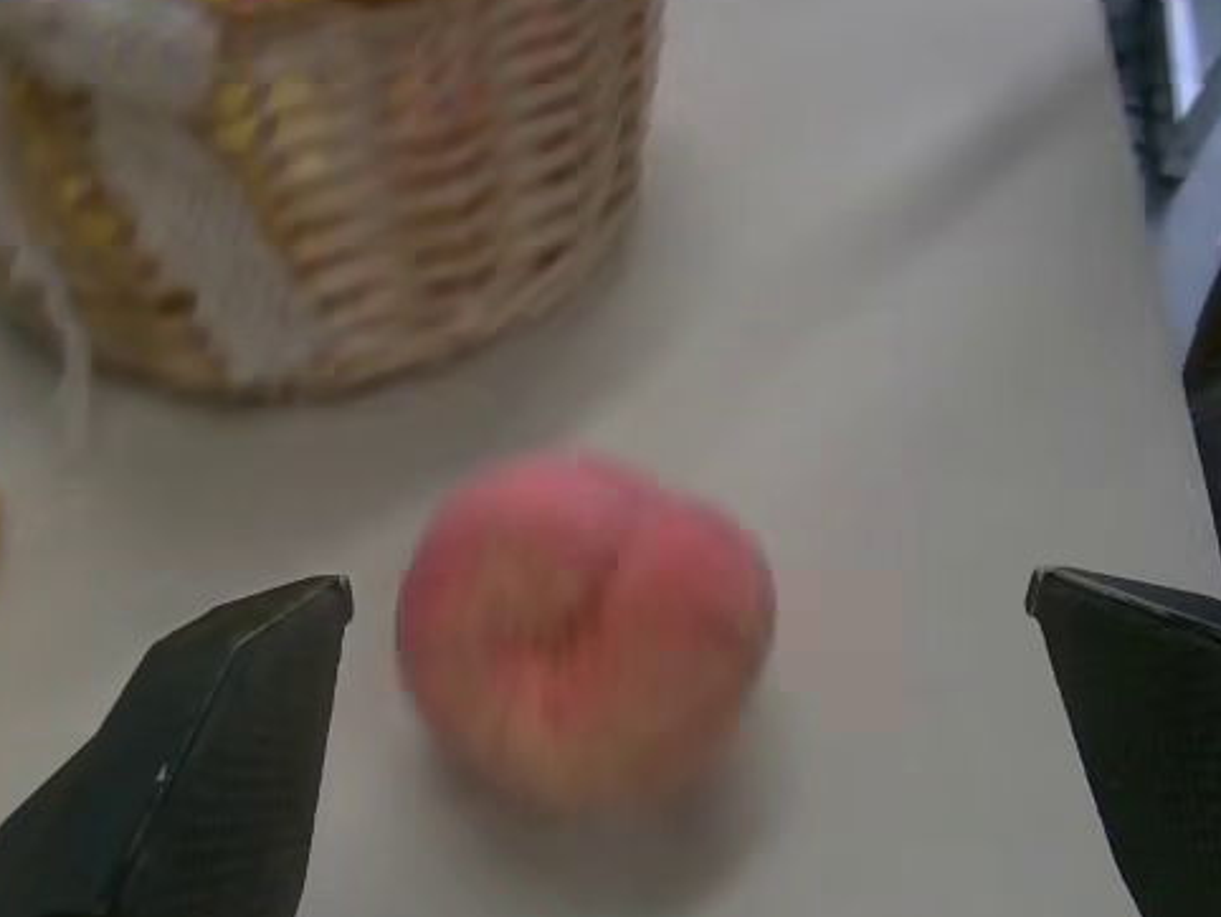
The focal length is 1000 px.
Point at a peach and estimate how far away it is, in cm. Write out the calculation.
Position in the image: (583, 624)
Opposite edges: (414, 557), (738, 709)
Size in pixels = √((738 − 414)² + (709 − 557)²) = 358 px
Actual size ≈ 5.5 cm
Depth = focal length × actual size / size in pixels = 1000 × 5.5 / 358 = 15.4 cm
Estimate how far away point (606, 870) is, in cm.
17.4
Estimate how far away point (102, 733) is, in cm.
6.8
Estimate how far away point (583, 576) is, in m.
0.14
